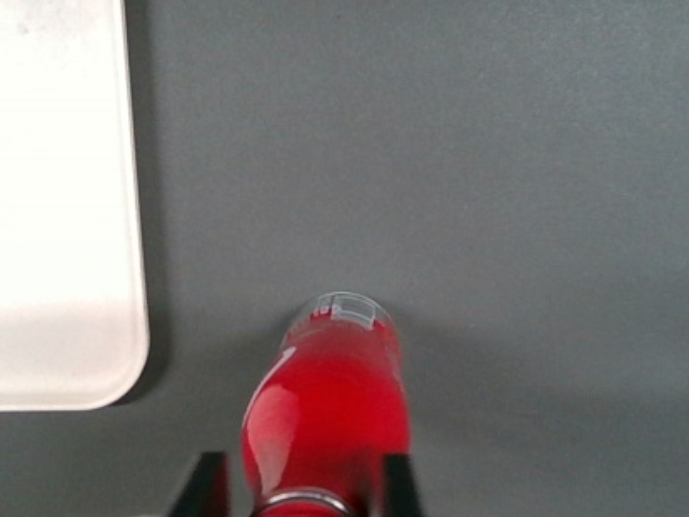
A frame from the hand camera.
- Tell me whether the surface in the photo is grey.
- Yes, it is grey.
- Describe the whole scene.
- A red bottle is at the bottom of the view, between the dark fingers of a gripper. A white tray-like object with a rounded corner is on the left, and the rest of the view is a plain grey surface.
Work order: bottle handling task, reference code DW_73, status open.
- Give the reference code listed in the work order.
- DW_73
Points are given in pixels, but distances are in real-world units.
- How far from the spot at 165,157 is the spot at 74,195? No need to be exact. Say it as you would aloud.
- Five centimetres
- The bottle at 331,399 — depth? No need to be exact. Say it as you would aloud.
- Eighteen centimetres
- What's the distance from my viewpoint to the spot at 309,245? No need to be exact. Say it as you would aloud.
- Thirty centimetres
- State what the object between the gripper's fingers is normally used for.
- It is a bottle, normally used for holding liquid.
